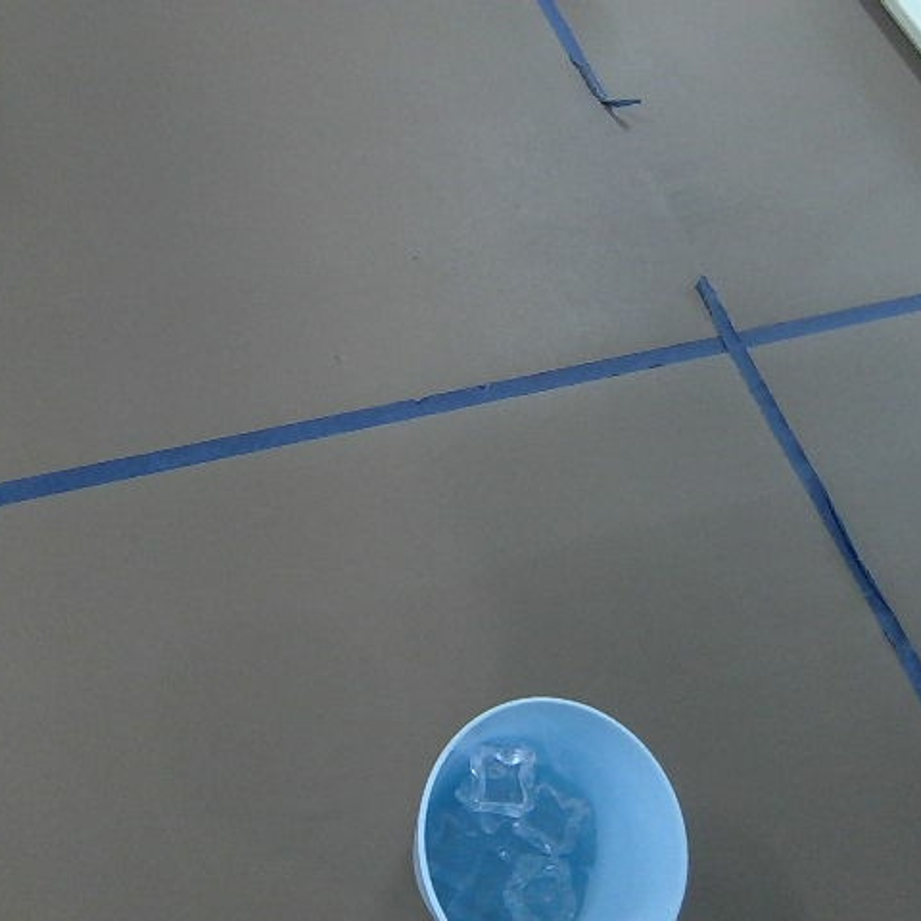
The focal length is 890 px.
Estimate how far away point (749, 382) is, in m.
0.438
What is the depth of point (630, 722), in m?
0.352
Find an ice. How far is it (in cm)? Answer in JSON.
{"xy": [540, 893], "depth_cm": 29.7}
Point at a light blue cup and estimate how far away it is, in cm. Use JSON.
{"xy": [637, 881], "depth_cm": 26.5}
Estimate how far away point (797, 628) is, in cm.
38.2
